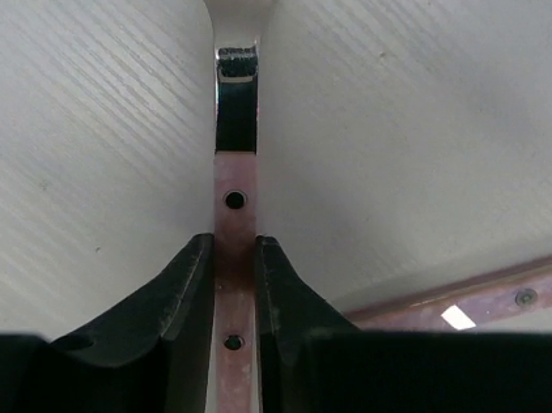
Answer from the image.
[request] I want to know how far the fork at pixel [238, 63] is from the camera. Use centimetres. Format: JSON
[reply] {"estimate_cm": 13.0}
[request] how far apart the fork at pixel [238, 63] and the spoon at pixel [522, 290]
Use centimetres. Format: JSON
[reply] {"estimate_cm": 10.8}
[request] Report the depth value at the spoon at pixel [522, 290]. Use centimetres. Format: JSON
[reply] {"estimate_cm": 15.8}
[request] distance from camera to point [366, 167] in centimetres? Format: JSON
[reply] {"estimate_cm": 14.6}
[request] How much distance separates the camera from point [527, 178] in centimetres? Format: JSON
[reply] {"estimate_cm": 14.8}
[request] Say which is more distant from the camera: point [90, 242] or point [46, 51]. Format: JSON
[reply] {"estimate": "point [90, 242]"}
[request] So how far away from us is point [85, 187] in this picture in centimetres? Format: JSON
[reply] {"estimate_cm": 14.6}
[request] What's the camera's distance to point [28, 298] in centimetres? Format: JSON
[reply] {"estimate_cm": 16.0}
